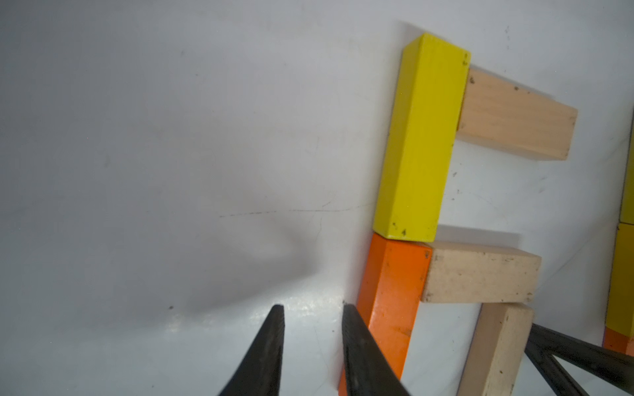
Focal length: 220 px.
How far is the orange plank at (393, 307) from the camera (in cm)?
11.4
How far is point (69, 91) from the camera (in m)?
0.078
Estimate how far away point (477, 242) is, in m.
0.141
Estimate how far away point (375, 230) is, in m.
0.115
